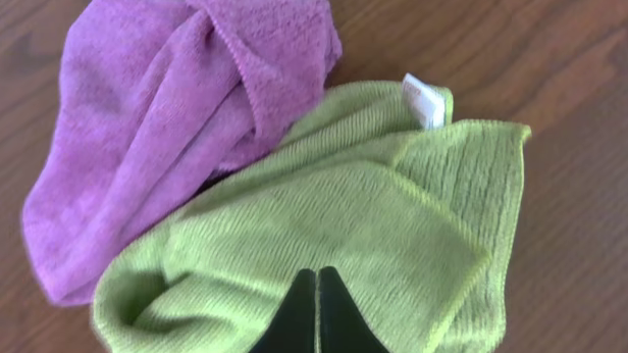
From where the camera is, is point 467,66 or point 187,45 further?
point 467,66

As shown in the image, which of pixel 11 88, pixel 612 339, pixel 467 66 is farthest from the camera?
pixel 11 88

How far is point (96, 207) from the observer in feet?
0.543

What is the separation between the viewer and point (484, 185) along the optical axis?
15.0 centimetres

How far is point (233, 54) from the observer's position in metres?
0.152

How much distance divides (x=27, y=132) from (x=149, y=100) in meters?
0.140

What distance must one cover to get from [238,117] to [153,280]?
89 millimetres

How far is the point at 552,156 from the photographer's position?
0.553 feet

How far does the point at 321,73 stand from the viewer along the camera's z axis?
6.73 inches

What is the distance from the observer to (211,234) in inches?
5.67

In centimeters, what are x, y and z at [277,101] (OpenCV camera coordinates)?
(-1.8, -3.7, 16.2)

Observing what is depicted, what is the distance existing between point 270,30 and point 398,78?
78mm

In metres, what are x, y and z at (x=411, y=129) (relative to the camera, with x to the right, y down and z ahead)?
(0.047, -0.023, 0.160)

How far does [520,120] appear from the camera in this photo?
0.175 m

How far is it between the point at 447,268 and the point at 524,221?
5.4 cm

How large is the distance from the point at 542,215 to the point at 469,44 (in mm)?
101

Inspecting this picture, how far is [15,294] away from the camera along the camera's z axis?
0.664 feet

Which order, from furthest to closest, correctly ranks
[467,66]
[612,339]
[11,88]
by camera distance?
[11,88], [467,66], [612,339]

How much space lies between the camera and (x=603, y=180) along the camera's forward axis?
16.2 centimetres

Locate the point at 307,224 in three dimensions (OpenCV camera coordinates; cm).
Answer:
(-0.3, 2.1, 14.5)

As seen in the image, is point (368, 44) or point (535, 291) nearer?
point (535, 291)

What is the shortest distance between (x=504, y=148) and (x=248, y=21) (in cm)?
13.4
